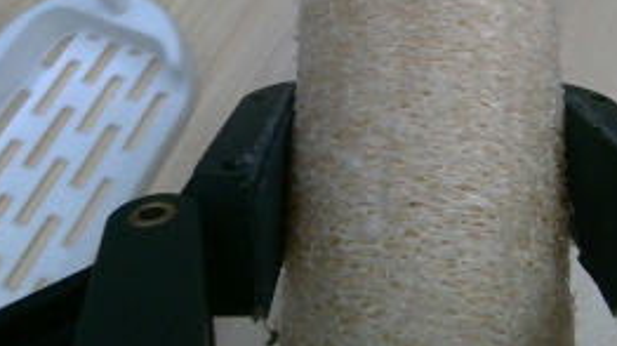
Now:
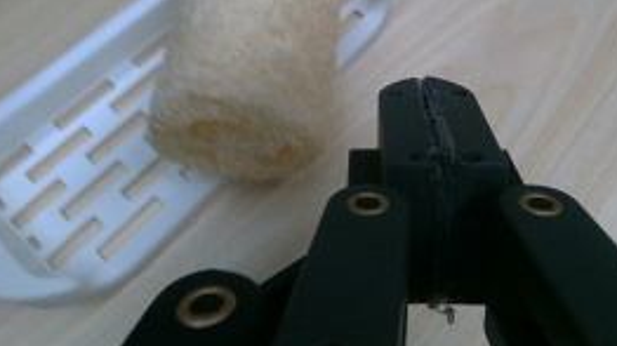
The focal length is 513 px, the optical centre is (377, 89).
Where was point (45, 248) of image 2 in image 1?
out of view
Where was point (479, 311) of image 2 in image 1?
out of view
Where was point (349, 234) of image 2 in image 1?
on the gripper
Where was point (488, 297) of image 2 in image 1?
on the gripper
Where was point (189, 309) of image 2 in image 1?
on the gripper
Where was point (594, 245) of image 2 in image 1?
on the gripper
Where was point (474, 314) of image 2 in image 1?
out of view
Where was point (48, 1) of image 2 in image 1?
out of view
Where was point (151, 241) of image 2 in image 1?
out of view
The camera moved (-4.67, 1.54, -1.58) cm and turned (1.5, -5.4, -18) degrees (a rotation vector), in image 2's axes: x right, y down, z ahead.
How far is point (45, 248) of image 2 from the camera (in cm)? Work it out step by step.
Match in image 1: out of view, so can't triangulate
Estimated depth ≈ 15.1 cm
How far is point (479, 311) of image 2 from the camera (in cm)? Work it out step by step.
Match in image 1: out of view, so can't triangulate
Estimated depth ≈ 14.9 cm
